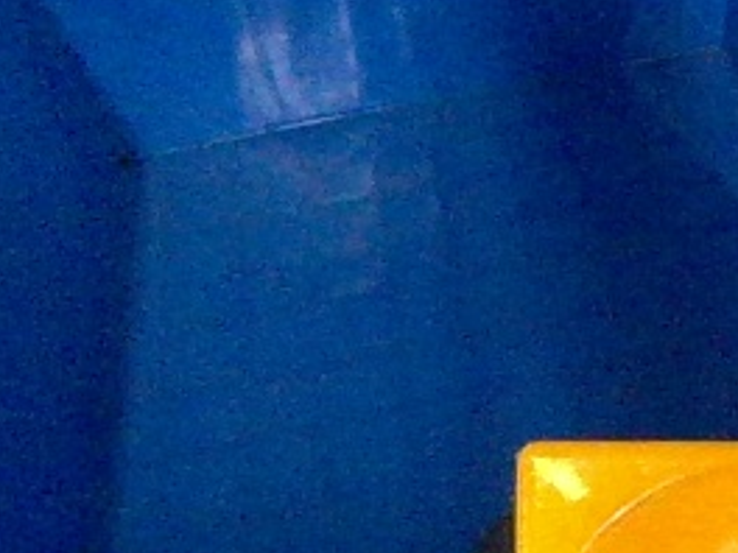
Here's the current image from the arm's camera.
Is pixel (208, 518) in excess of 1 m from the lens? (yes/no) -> No
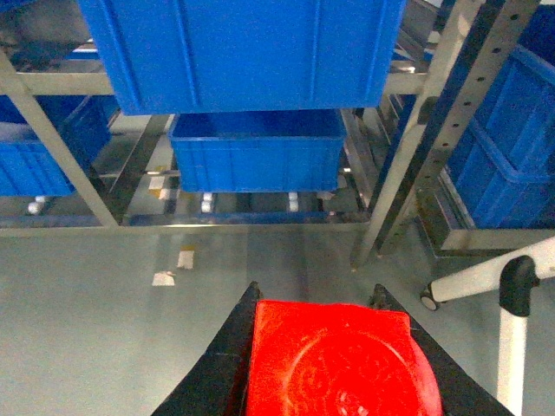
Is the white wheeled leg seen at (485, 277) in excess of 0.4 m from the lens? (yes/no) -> Yes
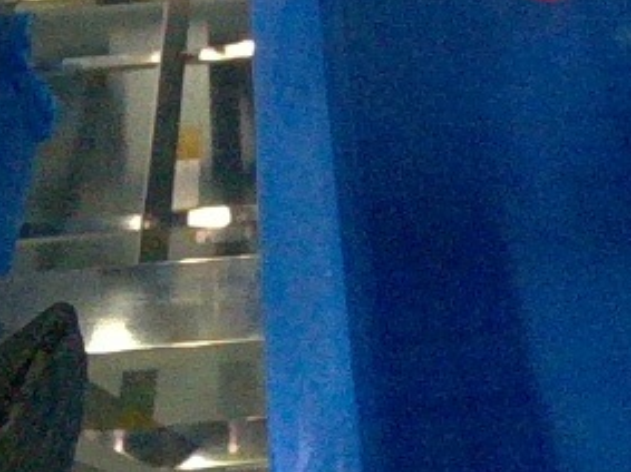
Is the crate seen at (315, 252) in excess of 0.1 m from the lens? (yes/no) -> Yes
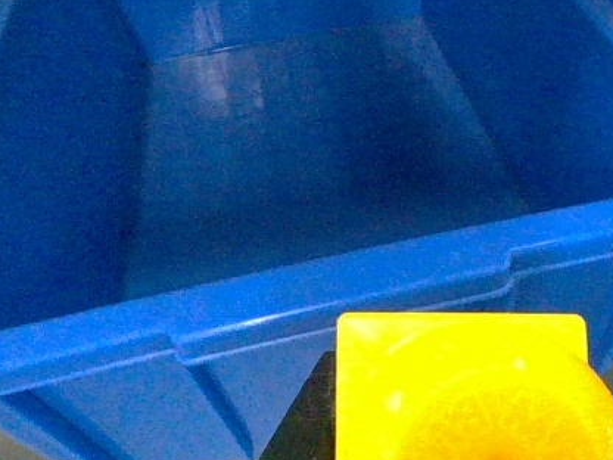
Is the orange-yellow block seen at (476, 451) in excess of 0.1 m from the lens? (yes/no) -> No
